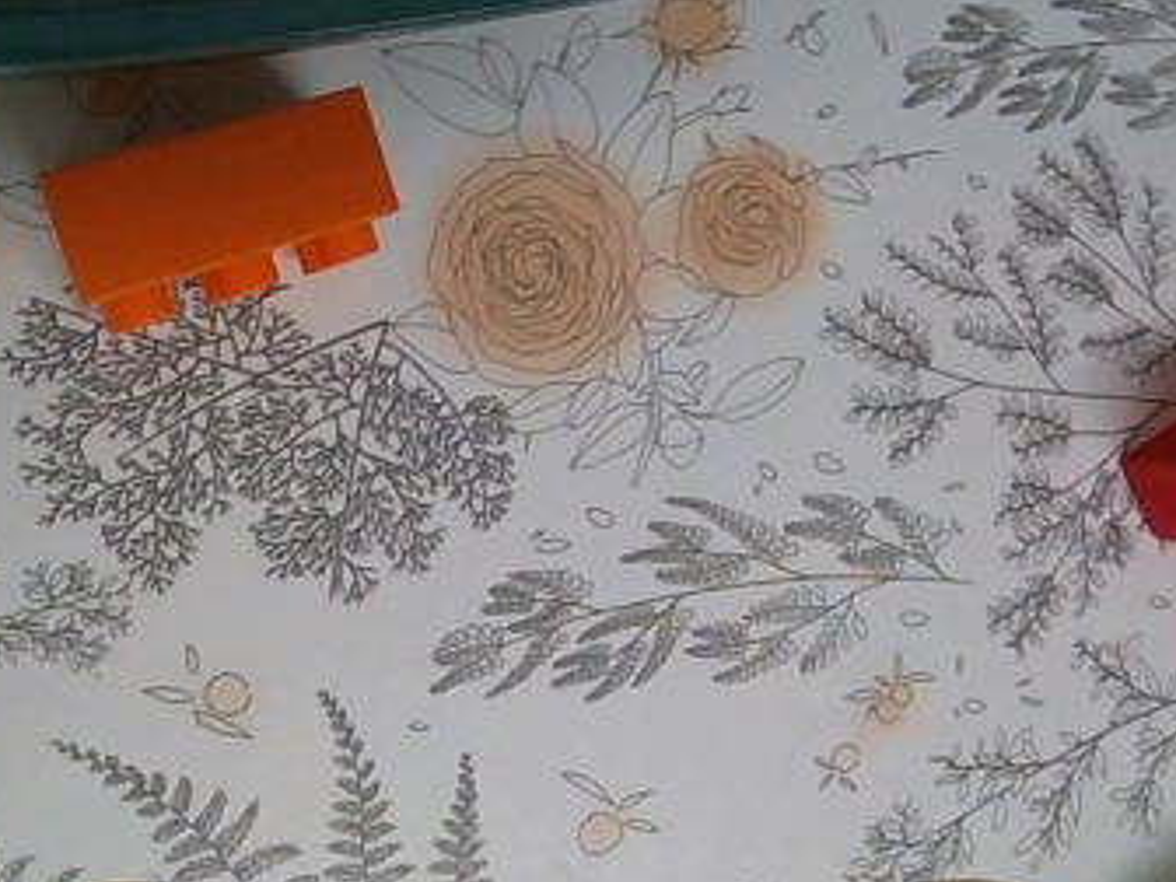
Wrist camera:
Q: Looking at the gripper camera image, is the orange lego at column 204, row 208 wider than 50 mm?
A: no
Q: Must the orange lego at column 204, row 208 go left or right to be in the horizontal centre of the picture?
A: right
